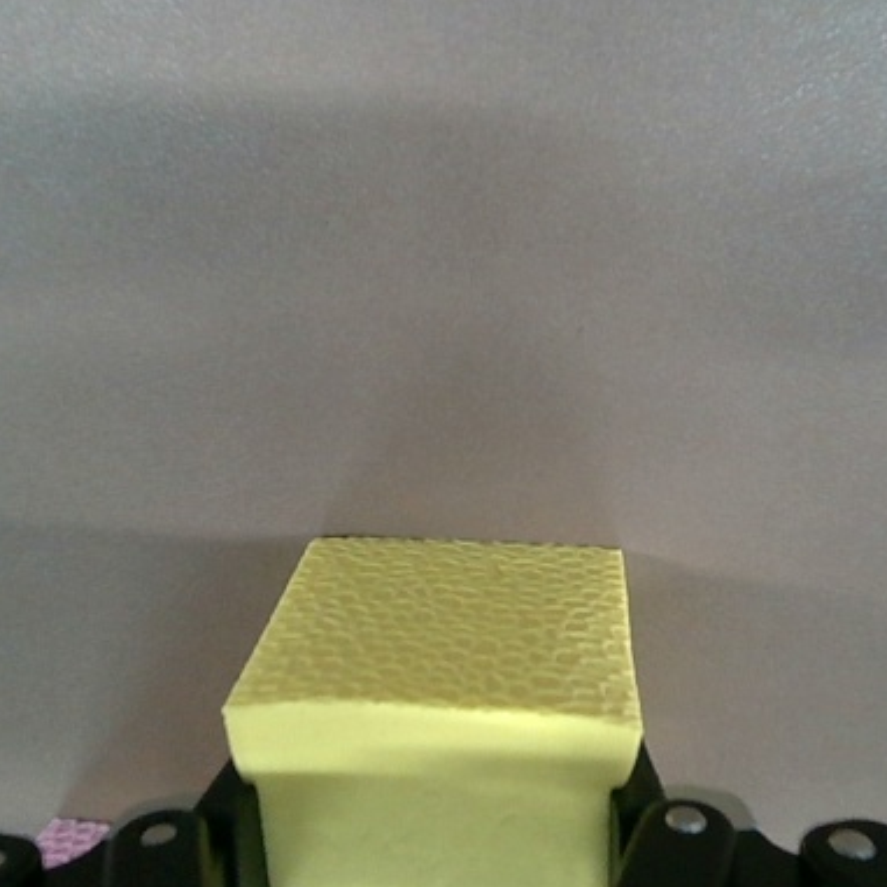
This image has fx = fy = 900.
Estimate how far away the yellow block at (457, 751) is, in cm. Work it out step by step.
Physical size: about 5.5 cm
Endpoints: (233, 751), (634, 751)
Apparent size = 634 - 233 = 401 px
Depth = focal length * physical size / apparent size = 900 * 5.5 / 401 = 12.3 cm
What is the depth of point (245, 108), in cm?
15.5
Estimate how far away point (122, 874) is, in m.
0.105
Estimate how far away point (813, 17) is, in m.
0.145
